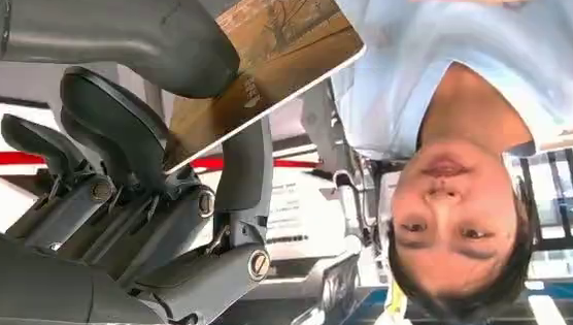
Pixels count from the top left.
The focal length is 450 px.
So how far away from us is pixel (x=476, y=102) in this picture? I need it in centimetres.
64.9 cm
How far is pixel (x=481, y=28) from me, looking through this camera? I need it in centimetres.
63.1 cm
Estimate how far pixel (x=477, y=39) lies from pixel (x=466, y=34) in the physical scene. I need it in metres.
0.016 m
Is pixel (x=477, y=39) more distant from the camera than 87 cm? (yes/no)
No
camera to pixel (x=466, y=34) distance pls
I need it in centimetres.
64.0 cm
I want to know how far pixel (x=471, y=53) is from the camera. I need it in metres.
0.643 m
